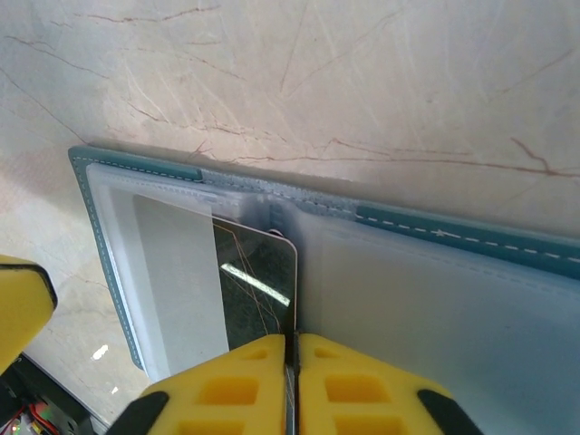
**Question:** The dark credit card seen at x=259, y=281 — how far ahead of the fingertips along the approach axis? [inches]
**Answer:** 0.2

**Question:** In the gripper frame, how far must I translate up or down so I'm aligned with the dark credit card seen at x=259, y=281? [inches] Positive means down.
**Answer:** -0.7

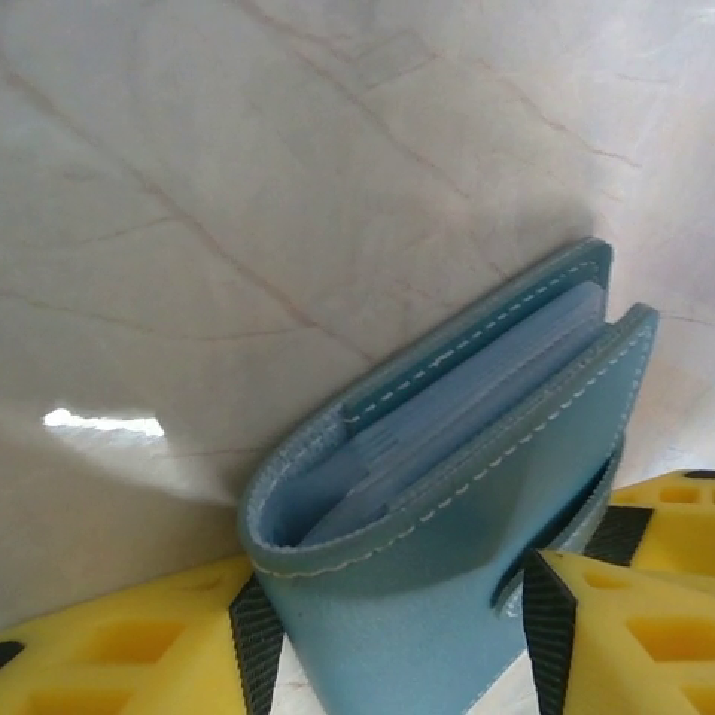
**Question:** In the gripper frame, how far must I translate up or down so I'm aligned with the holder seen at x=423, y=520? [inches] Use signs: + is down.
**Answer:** -0.8

